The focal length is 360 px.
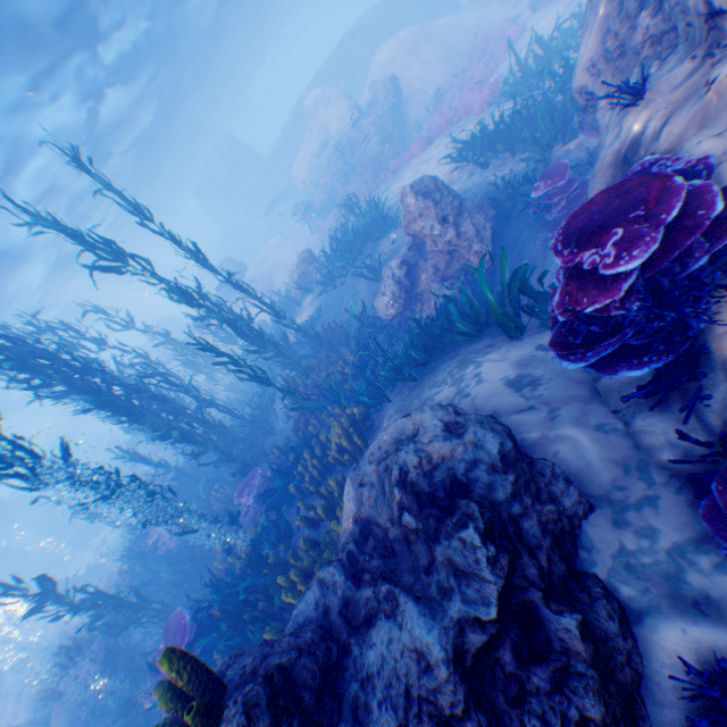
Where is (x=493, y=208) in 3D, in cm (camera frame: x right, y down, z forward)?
(320, -381, 894)

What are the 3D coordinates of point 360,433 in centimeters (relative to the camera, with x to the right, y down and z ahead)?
(-6, 146, 761)

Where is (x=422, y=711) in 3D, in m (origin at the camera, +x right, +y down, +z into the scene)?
(0.43, 2.55, 2.66)

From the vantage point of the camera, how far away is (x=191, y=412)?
32.4 feet

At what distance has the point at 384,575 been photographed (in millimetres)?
3605

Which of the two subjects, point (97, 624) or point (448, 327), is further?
point (97, 624)

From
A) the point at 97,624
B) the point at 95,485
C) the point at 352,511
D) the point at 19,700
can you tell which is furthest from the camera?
the point at 19,700

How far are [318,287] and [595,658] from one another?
13.9 meters

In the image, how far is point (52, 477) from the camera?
6.10 m

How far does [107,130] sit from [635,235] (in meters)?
26.3

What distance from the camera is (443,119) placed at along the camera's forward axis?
582 inches

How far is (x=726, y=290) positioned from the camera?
2.81m

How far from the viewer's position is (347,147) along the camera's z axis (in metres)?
21.9

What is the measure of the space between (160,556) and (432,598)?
12415 mm

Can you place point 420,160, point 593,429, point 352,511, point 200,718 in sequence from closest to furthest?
point 200,718 < point 593,429 < point 352,511 < point 420,160

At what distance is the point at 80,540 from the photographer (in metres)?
26.1

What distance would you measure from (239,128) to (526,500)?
6581cm

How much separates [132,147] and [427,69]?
19523mm

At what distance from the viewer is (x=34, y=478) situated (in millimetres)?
6238

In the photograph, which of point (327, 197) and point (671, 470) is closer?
point (671, 470)

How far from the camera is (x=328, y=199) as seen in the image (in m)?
22.3

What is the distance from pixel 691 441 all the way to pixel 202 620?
7814 mm

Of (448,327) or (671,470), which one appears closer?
(671,470)
